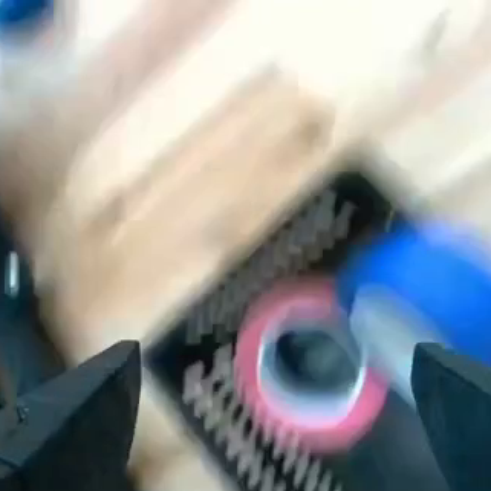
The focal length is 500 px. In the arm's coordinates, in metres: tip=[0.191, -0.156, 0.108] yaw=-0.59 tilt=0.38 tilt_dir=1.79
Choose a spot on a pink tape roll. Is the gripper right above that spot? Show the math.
Pink tape roll: at (305, 367)
Where the gripper would land: (318, 308)
Offset right in the picture ~ -0.006 m
Offset up in the picture ~ -0.026 m
Picture right, in the arm's axes = (cos(yaw), sin(yaw)) = (cos(-0.59), sin(-0.59)) = (0.831, -0.556)
Picture up, in the arm's axes = (-sin(yaw), cos(yaw)) = (0.556, 0.831)
Move = offset right * picture right + offset up * picture up = -0.006 * (0.831, -0.556) + (-0.026) * (0.556, 0.831) = (-0.019, -0.018) m
Target = tip + move = (0.191, -0.156) + (-0.019, -0.018) = (0.172, -0.174) m
Distance to move = sqrt((-0.019)**2 + (-0.018)**2) = 0.026 m
Lined up (within 0.02 m)? 0.026 >= 0.02, so no
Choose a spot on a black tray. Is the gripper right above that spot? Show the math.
Black tray: at (263, 283)
Where the gripper would land: (318, 308)
Offset right in the picture ~ -0.024 m
Offset up in the picture ~ 0.008 m
Picture right, in the arm's axes = (cos(yaw), sin(yaw)) = (cos(-0.59), sin(-0.59)) = (0.831, -0.556)
Picture up, in the arm's axes = (-sin(yaw), cos(yaw)) = (0.556, 0.831)
Move = offset right * picture right + offset up * picture up = -0.024 * (0.831, -0.556) + 0.008 * (0.556, 0.831) = (-0.015, 0.020) m
Target = tip + move = (0.191, -0.156) + (-0.015, 0.020) = (0.176, -0.136) m
Distance to move = sqrt((-0.015)**2 + 0.020**2) = 0.025 m
Lined up (within 0.02 m)? 0.025 >= 0.02, so no
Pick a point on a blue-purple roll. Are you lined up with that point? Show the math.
Blue-purple roll: at (447, 299)
Where the gripper would land: (318, 308)
Offset right in the picture ~ 0.041 m
Offset up in the picture ~ 0.011 m
Picture right, in the arm's axes = (cos(yaw), sin(yaw)) = (cos(-0.59), sin(-0.59)) = (0.831, -0.556)
Picture up, in the arm's axes = (-sin(yaw), cos(yaw)) = (0.556, 0.831)
Move = offset right * picture right + offset up * picture up = 0.041 * (0.831, -0.556) + 0.011 * (0.556, 0.831) = (0.040, -0.014) m
Target = tip + move = (0.191, -0.156) + (0.040, -0.014) = (0.231, -0.170) m
Distance to move = sqrt(0.040**2 + (-0.014)**2) = 0.042 m
Lined up (within 0.02 m)? 0.042 >= 0.02, so no
